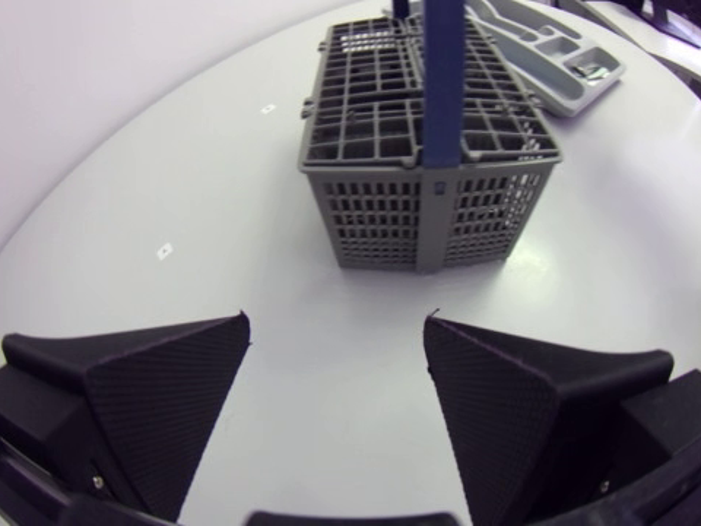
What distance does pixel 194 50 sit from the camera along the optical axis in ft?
1.60

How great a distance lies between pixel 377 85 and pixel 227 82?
0.40 meters

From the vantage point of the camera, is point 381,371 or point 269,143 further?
point 269,143

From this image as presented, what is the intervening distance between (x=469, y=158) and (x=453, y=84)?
47 millimetres

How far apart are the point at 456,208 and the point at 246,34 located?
0.62 m

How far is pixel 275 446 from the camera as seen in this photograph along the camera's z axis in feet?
0.68

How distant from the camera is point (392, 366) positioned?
0.23m

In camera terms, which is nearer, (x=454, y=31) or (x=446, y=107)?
(x=454, y=31)

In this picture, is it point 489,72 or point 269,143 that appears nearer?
point 489,72

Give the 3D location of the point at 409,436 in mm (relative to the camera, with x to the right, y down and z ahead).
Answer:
(40, 119, 202)

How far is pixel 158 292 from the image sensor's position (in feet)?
0.94

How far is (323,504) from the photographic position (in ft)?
0.60

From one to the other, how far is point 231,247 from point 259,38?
20.85 inches

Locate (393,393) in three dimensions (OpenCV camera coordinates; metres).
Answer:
(0.030, 0.092, 0.218)

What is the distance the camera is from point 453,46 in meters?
0.10

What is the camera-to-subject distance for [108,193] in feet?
1.24

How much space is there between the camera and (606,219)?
25.4cm
